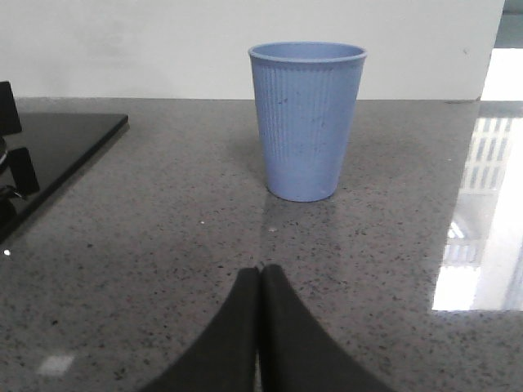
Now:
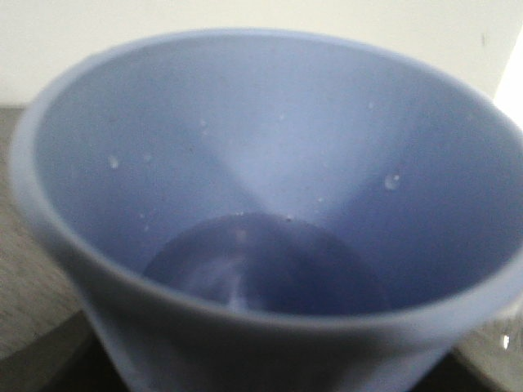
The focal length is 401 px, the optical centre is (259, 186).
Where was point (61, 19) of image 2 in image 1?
[194, 40]
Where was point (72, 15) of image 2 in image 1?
[200, 38]
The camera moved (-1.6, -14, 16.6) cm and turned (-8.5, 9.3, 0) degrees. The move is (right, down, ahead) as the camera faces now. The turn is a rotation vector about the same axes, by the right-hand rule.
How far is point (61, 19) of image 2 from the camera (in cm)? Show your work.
Match in image 1: (194, 40)
Lens distortion: small
Corrected for the turn = (194, 40) rotated by (8.5, -9.3, 0) degrees = (117, -40)
Parallax in y = -40 − 19 = -59 px
Pixels from centre = -40 − 186 = -226 px
Depth = (focal length × move down − pixels from centre × move ahead) ÷ parallax = (401 × (-14) − (-226) × 16.6) ÷ (-59) = (-5614 − (-3751.6)) ÷ (-59) = -1862.4 ÷ (-59) = 31.6 cm
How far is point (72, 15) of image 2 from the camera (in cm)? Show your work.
Match in image 1: (200, 38)
Lens distortion: small
Corrected for the turn = (200, 38) rotated by (8.5, -9.3, 0) degrees = (124, -42)
Parallax in y = -42 − 15 = -57 px
Pixels from centre = -42 − 186 = -228 px
Depth = (focal length × move down − pixels from centre × move ahead) ÷ parallax = (401 × (-14) − (-228) × 16.6) ÷ (-57) = (-5614 − (-3784.8)) ÷ (-57) = -1829.2 ÷ (-57) = 32.1 cm
